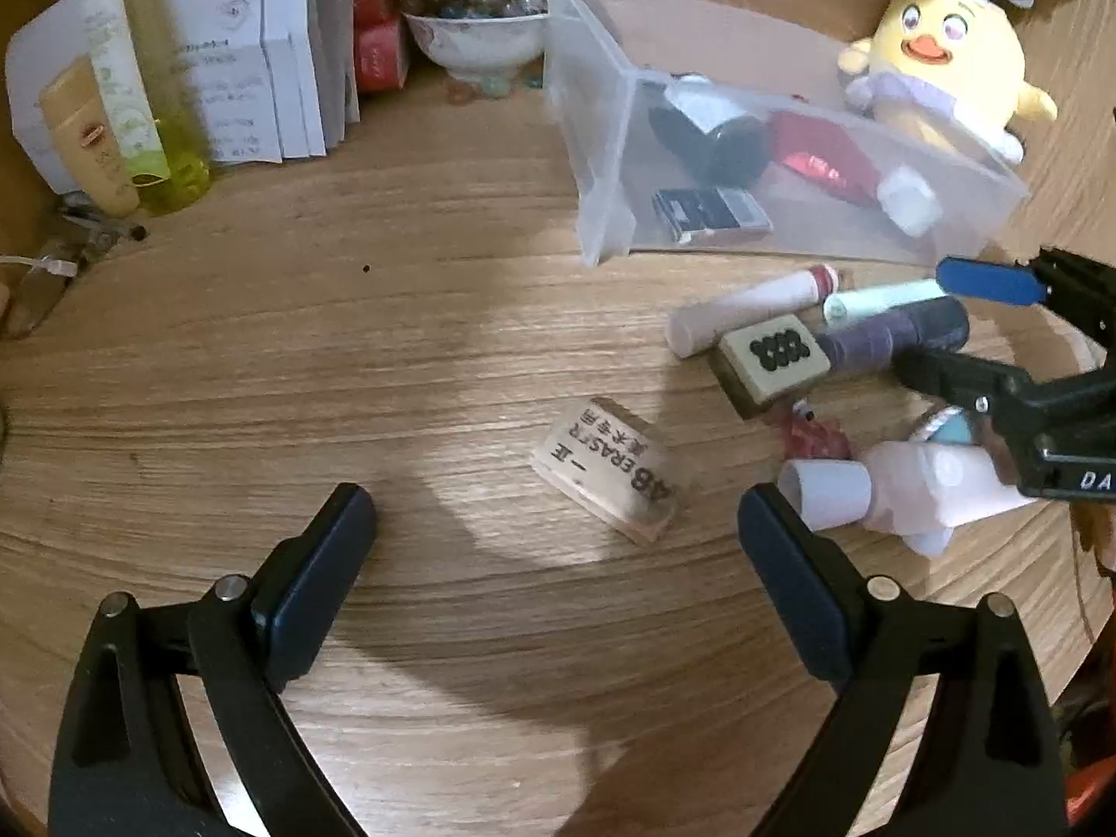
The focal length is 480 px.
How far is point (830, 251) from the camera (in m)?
0.192
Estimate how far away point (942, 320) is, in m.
0.148
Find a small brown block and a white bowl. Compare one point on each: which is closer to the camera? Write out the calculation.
Small brown block: pixel (601, 457), depth ≈ 12.2 cm
White bowl: pixel (473, 49), depth ≈ 23.1 cm
Compare the depths: 12.2 < 23.1
Closer: small brown block
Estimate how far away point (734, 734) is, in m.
0.088
